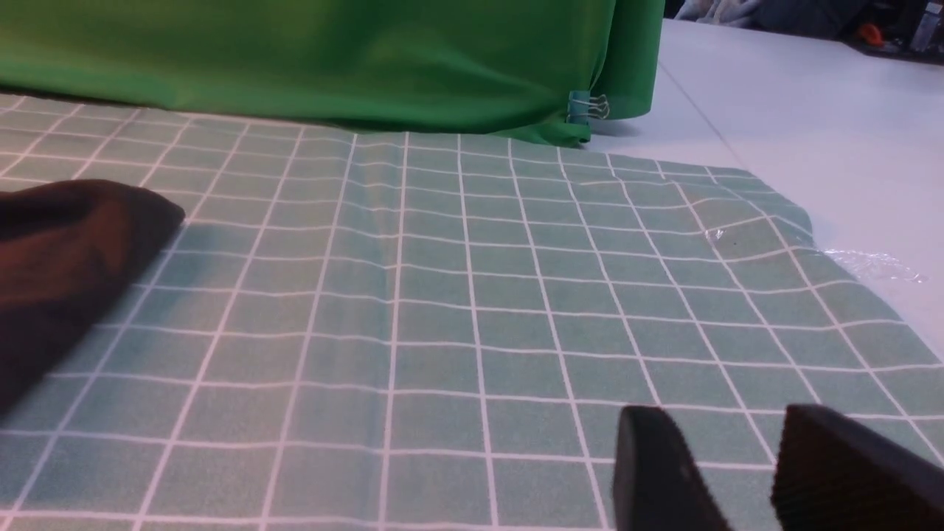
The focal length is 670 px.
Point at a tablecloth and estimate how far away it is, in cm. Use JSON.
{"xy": [774, 222], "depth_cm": 57.3}
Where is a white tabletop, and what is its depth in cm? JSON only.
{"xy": [812, 111], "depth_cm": 87.4}
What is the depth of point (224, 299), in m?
0.41
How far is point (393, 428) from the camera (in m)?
0.34
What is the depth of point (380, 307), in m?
0.42
